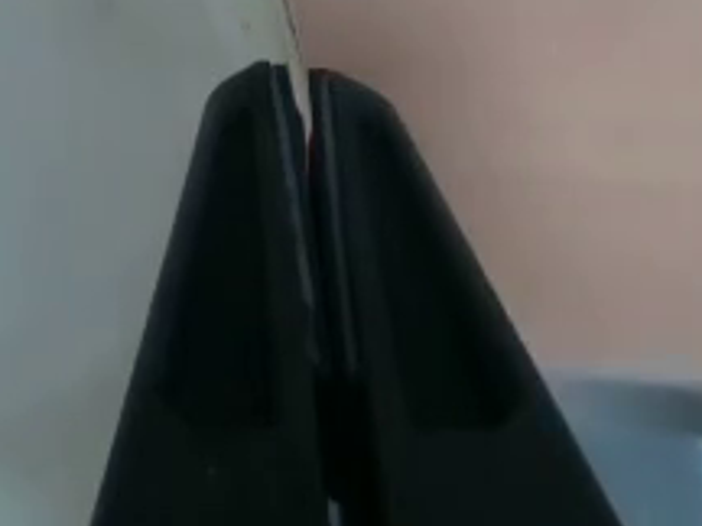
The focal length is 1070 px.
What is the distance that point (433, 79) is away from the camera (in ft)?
0.841

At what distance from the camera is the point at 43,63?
7.22 inches

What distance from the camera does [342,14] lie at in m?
0.262

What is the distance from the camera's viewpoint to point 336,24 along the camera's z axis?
26.1 cm

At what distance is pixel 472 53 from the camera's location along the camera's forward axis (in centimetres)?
25.6

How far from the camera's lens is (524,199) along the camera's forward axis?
0.816ft

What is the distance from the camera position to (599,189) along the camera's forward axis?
0.810 feet

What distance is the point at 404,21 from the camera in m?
0.260

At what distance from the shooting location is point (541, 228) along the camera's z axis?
24.7 cm
